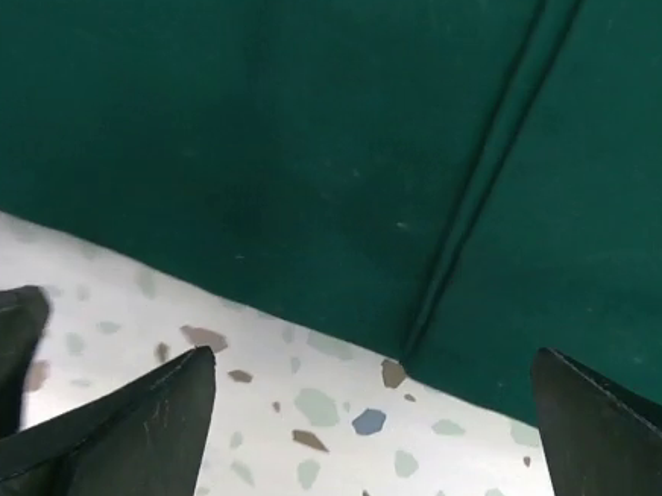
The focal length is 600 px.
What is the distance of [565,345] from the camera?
0.230m

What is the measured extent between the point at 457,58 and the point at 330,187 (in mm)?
65

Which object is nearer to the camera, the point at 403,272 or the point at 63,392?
the point at 403,272

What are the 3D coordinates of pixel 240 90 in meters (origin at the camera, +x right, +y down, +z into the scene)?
(-0.033, -0.058, 0.227)

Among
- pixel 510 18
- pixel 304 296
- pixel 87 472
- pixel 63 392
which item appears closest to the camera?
pixel 87 472

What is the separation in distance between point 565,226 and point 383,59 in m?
0.090

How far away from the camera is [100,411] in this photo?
102 mm

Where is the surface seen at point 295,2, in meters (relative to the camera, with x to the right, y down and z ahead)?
(-0.012, -0.085, 0.215)

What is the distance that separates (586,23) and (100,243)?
0.669ft

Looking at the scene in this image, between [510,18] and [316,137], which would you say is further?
[316,137]

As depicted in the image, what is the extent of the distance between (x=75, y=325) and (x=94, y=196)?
0.061 m

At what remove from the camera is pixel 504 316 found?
231 millimetres

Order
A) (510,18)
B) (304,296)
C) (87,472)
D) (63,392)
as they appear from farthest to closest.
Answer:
(63,392), (304,296), (510,18), (87,472)

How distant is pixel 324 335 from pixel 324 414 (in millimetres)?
38

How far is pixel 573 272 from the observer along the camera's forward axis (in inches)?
8.71

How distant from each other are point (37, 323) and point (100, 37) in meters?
0.110

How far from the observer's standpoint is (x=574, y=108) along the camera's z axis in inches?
8.04

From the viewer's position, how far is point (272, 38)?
8.65 inches

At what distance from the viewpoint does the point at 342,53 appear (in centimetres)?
21.5

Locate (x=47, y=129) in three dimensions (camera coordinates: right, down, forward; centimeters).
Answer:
(-11.1, -4.6, 24.8)

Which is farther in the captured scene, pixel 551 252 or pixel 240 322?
pixel 240 322

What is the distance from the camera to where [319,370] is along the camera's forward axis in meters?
0.257

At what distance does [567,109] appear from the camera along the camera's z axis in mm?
205
